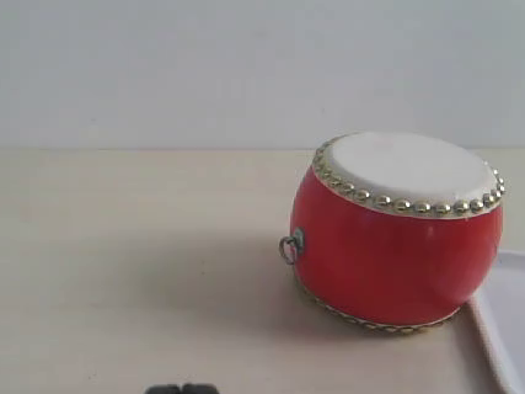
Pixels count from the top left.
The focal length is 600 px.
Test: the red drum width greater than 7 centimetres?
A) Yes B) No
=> A
